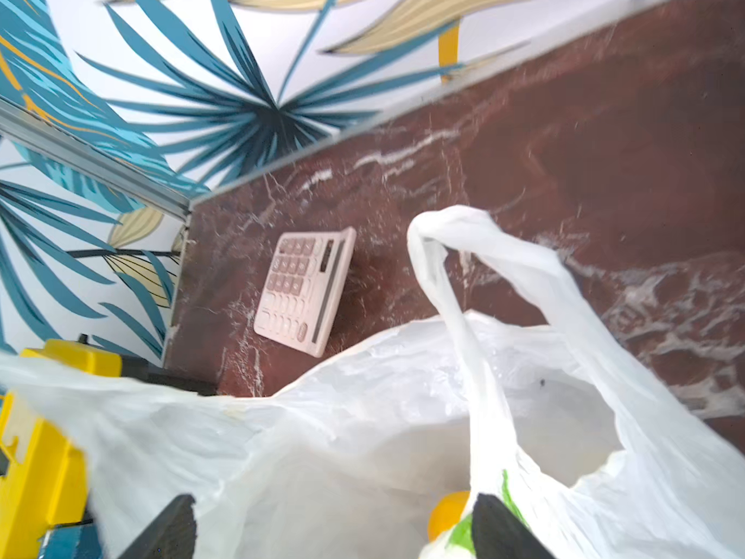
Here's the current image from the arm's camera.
how far away is the calculator at column 313, row 256 from the camera in this shot 393 millimetres
To get my fingers lined up with the calculator at column 313, row 256, which way and how far do I move sideways? 23 millimetres left
